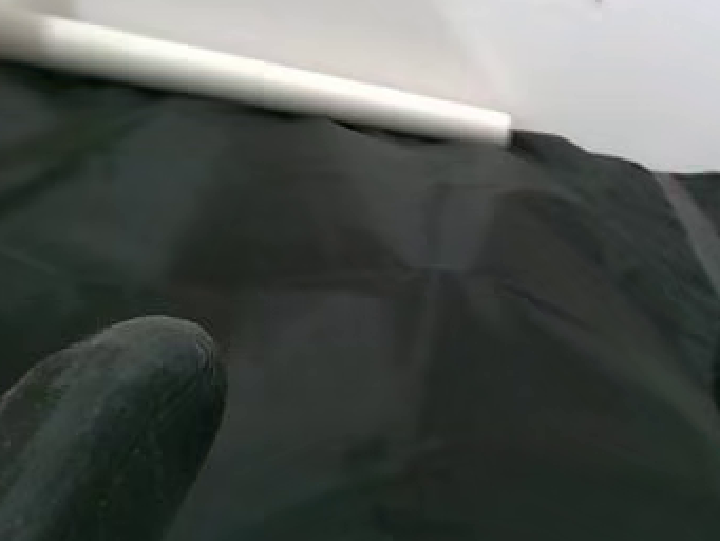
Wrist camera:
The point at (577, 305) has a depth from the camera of 12.0 in.
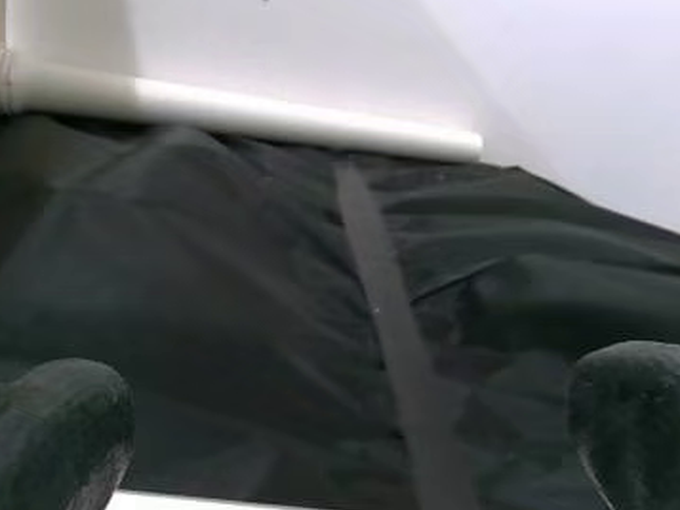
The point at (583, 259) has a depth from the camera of 13.9 in.
